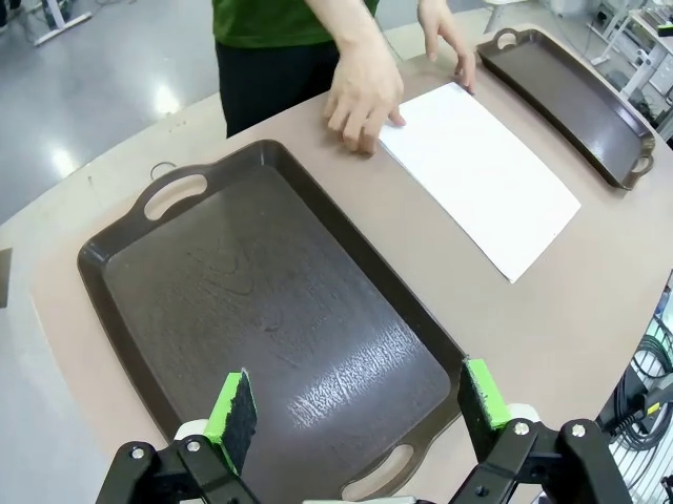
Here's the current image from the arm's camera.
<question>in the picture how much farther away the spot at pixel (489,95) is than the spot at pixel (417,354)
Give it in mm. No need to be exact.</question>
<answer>~201 millimeters</answer>
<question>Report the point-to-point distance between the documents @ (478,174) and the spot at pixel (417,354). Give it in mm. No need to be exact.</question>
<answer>~274 millimeters</answer>
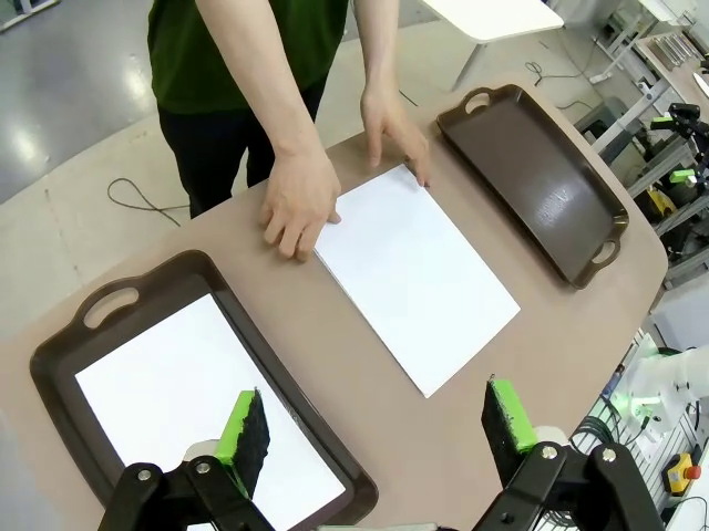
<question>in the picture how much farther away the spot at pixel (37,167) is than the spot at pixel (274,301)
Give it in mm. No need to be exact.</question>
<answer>~861 millimeters</answer>
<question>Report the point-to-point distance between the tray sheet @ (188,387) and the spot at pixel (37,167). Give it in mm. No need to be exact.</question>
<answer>~1660 millimeters</answer>
